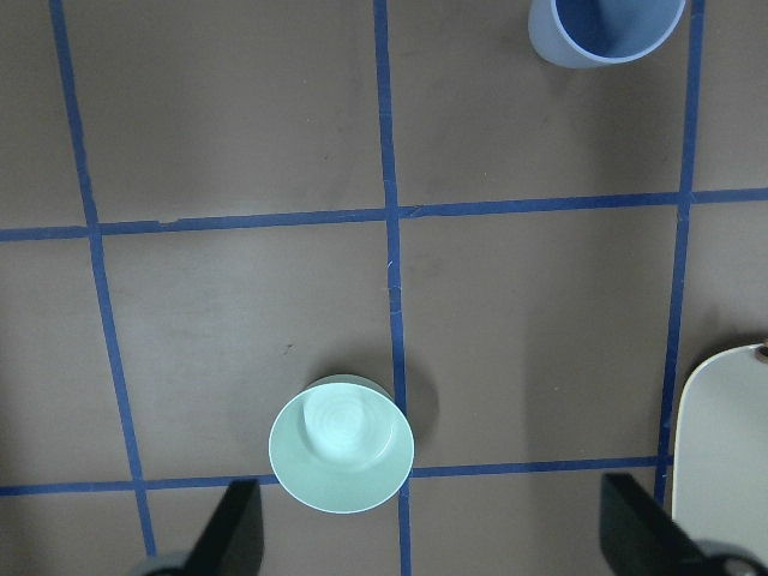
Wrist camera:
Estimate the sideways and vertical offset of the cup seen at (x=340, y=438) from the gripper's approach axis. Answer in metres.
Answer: Move the gripper 0.055 metres left and 0.115 metres down.
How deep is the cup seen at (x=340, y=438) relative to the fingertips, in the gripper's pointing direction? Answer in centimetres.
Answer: 33.2 centimetres along the approach axis.
